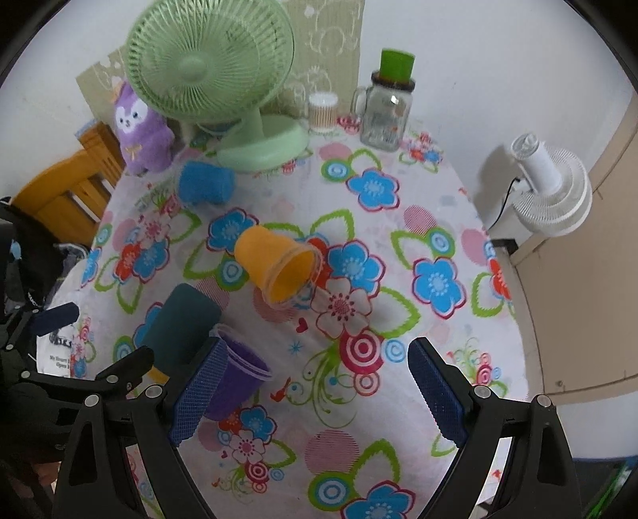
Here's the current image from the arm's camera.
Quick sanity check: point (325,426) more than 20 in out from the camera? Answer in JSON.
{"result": false}
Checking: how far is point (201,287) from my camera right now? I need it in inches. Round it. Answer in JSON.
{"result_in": 12}
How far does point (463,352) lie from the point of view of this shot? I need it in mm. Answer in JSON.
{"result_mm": 253}
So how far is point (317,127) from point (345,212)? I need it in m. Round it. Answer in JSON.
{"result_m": 0.22}
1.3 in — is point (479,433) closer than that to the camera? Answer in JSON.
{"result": false}
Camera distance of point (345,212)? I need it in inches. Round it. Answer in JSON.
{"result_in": 13}
